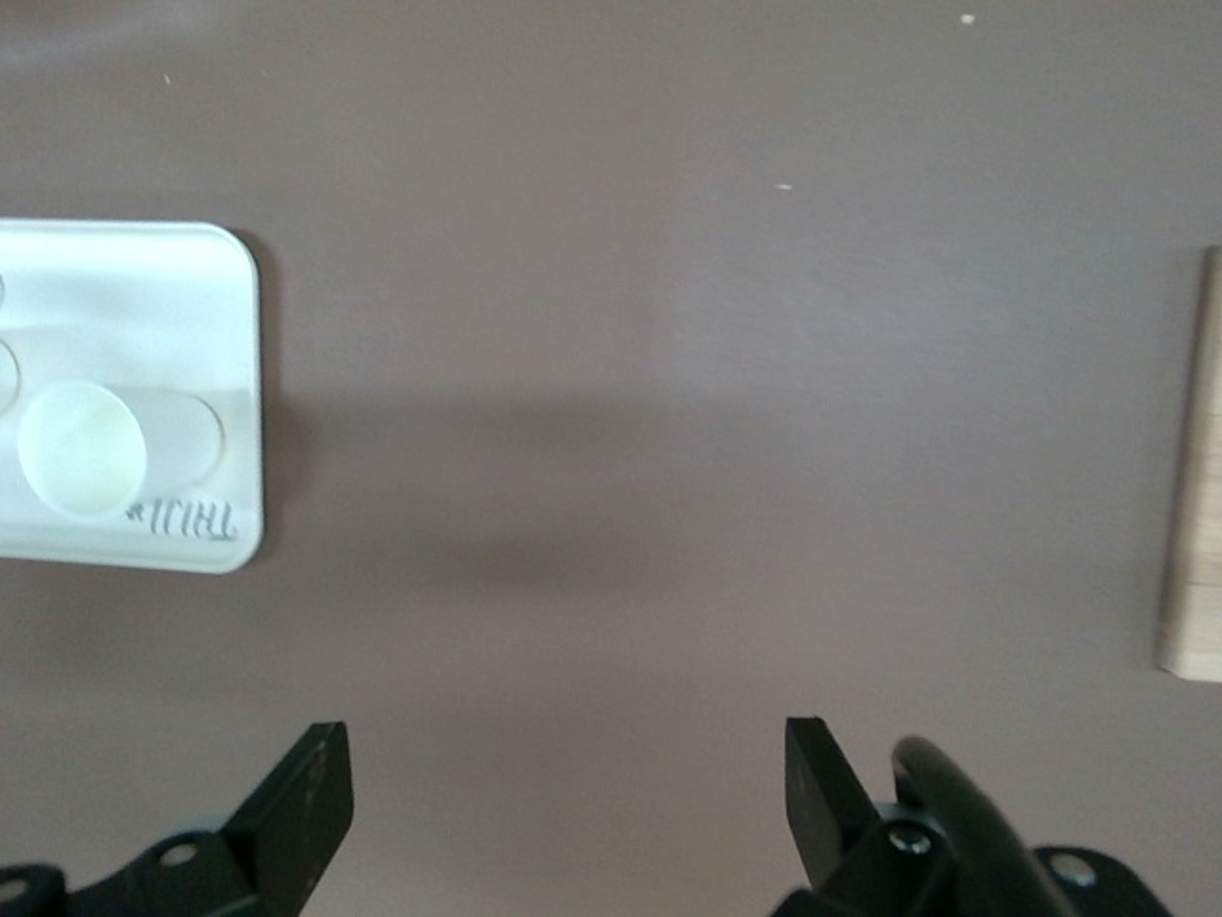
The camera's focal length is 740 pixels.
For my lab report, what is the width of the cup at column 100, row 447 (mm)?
Somewhere near 70 mm.
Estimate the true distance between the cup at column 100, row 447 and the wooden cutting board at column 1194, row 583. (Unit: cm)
About 62.8 cm.
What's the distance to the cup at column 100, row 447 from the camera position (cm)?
Maybe 43.1 cm.
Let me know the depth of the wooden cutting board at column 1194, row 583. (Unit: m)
The depth is 0.403 m.
